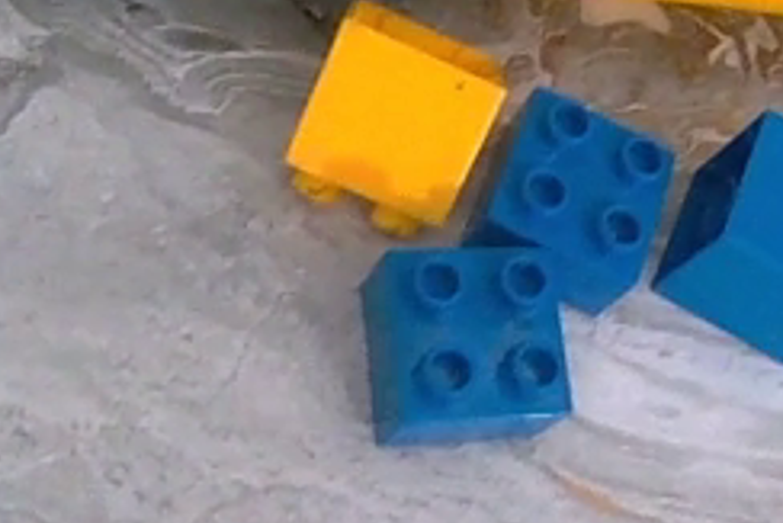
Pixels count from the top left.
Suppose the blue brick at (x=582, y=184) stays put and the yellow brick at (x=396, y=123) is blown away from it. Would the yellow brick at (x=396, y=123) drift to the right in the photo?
No

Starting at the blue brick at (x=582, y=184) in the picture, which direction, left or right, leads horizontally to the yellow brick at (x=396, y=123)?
Left

